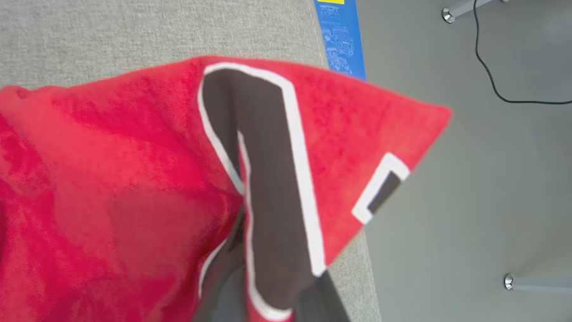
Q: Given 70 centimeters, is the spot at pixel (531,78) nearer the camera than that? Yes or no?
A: No.
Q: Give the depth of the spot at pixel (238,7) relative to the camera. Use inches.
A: 8.7 inches from the camera.
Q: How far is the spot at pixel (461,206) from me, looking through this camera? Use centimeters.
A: Roughly 105.9 centimeters from the viewpoint.
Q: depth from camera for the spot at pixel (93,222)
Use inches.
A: Maybe 5.3 inches.
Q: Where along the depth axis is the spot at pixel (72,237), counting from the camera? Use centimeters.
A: Close to 13.4 centimeters.
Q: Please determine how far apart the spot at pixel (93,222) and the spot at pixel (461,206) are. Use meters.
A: They're about 1.143 meters apart.
